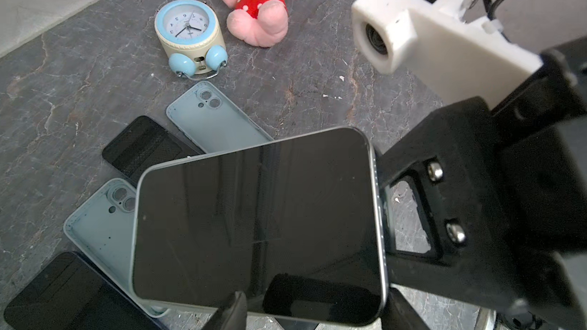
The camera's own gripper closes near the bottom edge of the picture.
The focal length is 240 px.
Lining the jaws up with the alarm clock at (x=188, y=36) requires a translation of 16.5cm to the left and 9.3cm up.
The lateral and vertical move bringing the gripper in line with the phone at (x=258, y=221) is 2.3cm to the left and 2.2cm up.
The off-center distance of the plush toy at (x=259, y=5) from the gripper centerline is 7.4cm to the left.
Along where the gripper points, the separation between its tips and the phone at (x=258, y=221) is 2.2cm.
